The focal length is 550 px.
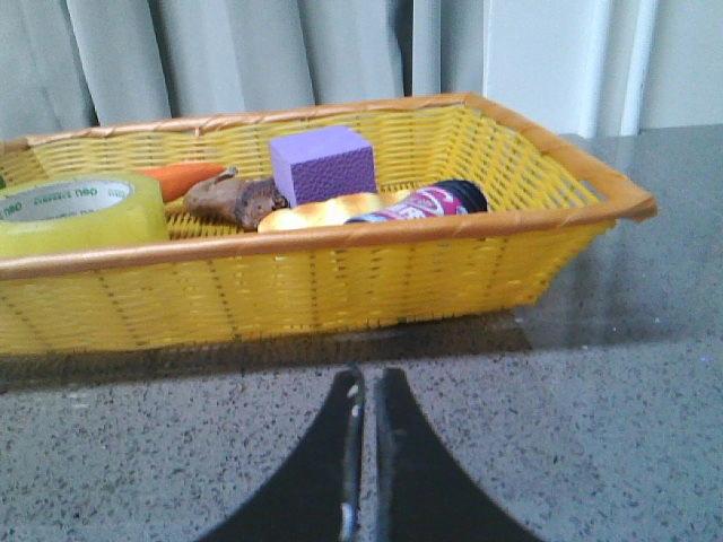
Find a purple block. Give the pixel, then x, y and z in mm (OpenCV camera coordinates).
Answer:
(322, 165), at (-29, -62, 365)

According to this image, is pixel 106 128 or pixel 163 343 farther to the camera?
pixel 106 128

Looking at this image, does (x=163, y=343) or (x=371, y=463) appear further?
(x=163, y=343)

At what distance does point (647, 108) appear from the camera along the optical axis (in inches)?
24.84

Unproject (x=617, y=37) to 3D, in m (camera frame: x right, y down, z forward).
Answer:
(0.264, -0.233, 0.586)

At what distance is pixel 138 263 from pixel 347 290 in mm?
88

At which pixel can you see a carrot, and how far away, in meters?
(180, 178), 0.429 meters

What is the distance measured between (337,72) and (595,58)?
0.28m

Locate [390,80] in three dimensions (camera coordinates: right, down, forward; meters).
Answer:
(0.027, -0.196, 0.609)

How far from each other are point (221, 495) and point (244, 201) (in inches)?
8.76

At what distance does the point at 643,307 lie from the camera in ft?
0.98

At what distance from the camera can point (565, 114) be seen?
0.64 m

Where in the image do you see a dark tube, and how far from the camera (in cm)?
[418,206], 28.9 cm

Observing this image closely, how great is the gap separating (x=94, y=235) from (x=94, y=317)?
0.219ft

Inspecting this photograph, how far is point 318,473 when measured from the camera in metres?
0.08

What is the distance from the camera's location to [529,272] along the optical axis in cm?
25.0

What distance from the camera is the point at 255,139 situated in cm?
46.8

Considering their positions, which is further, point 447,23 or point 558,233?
point 447,23

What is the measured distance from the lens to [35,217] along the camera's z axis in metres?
0.36

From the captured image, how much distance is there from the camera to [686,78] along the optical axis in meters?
0.62
